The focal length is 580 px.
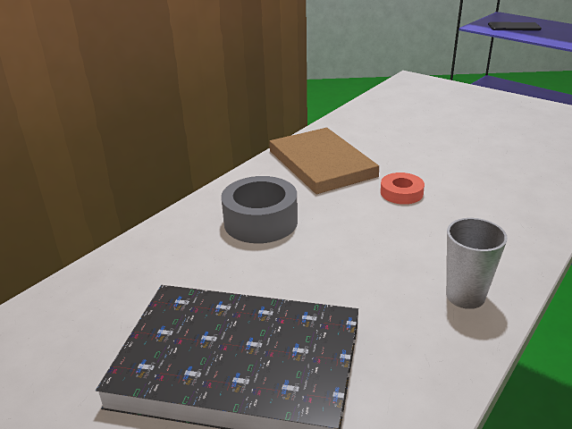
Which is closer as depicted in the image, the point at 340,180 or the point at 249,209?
the point at 249,209

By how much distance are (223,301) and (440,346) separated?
0.822ft

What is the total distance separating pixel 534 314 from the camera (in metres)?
0.676

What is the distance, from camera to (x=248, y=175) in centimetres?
98.2

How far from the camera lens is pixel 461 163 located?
999 millimetres

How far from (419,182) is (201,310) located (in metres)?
0.426

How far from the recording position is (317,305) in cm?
66.0

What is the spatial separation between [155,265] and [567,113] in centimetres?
89.2

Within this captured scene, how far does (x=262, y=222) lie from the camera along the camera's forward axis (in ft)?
2.608

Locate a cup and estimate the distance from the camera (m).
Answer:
[472, 263], 0.642 m

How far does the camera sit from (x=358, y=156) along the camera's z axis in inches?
38.61

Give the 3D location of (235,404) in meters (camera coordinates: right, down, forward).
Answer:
(-0.048, 0.180, 0.547)

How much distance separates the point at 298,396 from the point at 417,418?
0.394 feet

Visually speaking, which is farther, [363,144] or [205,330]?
[363,144]

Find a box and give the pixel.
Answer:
(323, 160)

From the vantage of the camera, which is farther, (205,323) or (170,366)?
(205,323)

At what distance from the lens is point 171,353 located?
60.5cm

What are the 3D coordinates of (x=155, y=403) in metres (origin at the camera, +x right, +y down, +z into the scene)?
(-0.126, 0.183, 0.561)

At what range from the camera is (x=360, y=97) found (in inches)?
49.87
